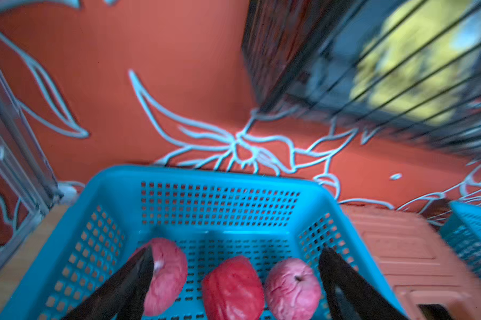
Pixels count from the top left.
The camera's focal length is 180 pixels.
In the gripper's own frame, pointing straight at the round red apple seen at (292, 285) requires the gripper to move down.
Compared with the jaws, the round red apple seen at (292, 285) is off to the right.
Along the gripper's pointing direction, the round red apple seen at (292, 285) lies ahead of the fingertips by 7 cm.
